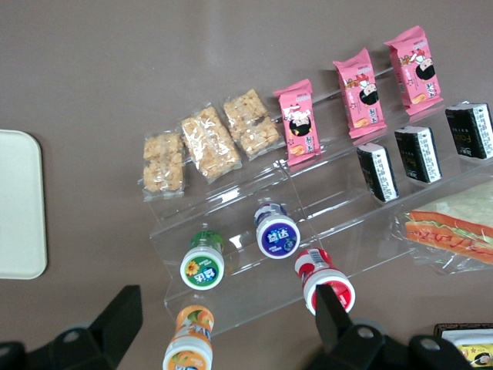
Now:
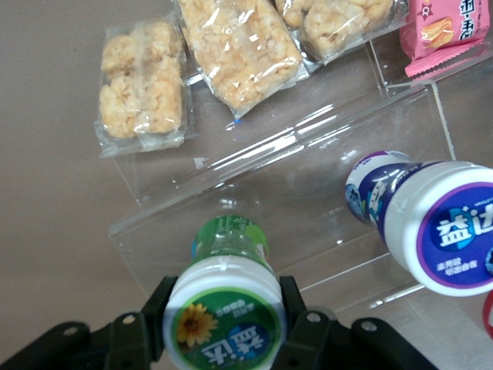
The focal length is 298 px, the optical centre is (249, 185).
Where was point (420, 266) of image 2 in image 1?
[263, 248]
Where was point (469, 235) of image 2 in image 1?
[278, 238]
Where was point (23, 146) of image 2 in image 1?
[95, 190]
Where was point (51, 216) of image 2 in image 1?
[108, 228]
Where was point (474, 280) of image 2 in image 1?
[281, 253]
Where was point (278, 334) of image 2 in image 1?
[218, 270]
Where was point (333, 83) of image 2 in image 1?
[259, 161]
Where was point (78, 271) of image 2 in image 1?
[121, 258]
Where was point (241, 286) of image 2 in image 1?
[207, 255]
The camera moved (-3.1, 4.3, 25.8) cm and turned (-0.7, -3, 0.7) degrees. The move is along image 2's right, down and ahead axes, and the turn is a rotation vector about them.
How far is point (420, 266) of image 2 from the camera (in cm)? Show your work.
In image 1: (263, 248)
Lens distortion: small
Without the rotation = (263, 248) rotated by (0.7, 3, -0.7) degrees = (279, 244)
Parallax in x = 279 − 420 = -141 px
Pixels from centre = 279 − 249 = 30 px
Depth = (focal length × move right − pixels from centre × move ahead) / parallax = (298 × (-3.1) − 30 × 25.8) / (-141) = (-923.8 − 774) / (-141) = -1697.8 / (-141) = 12.0 cm
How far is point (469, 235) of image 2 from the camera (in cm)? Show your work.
In image 1: (278, 238)
Lens distortion: small
Without the rotation = (278, 238) rotated by (0.7, 3, -0.7) degrees = (294, 234)
Parallax in x = 294 − 469 = -175 px
Pixels from centre = 294 − 249 = 45 px
Depth = (focal length × move right − pixels from centre × move ahead) / parallax = (298 × (-3.1) − 45 × 25.8) / (-175) = (-923.8 − 1161) / (-175) = -2084.8 / (-175) = 11.9 cm
